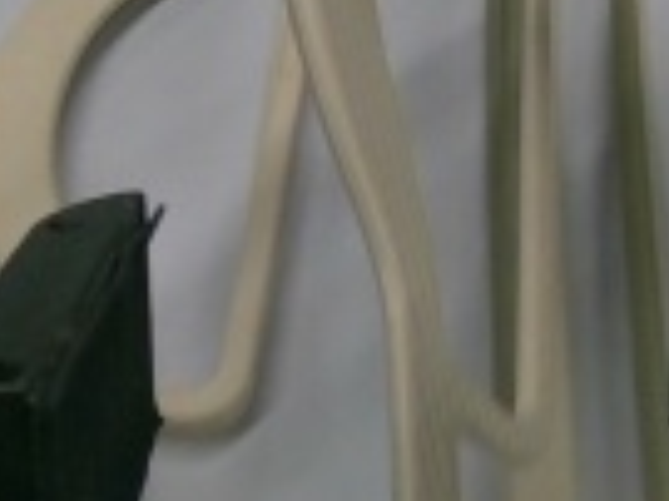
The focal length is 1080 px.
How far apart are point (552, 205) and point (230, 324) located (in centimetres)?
7.4

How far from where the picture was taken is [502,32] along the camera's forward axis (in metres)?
0.261

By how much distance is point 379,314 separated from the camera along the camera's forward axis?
215 mm

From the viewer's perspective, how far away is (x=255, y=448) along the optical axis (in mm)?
197

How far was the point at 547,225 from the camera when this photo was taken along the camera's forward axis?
22.7 cm

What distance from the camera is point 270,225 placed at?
0.224 metres

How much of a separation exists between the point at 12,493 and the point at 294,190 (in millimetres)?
163

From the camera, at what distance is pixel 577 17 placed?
0.269 m

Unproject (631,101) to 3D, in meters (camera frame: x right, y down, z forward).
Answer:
(0.069, -0.035, 0.252)

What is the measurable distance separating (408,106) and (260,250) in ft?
0.176

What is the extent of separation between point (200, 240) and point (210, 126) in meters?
0.032

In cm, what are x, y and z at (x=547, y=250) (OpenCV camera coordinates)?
(4.4, 0.0, 22.4)

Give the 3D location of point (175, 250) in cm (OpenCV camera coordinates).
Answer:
(-3.3, 0.0, 22.2)

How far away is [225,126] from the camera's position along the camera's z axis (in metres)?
0.242

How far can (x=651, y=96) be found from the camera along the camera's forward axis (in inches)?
10.01

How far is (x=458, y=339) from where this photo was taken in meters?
0.213

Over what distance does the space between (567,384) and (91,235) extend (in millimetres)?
132
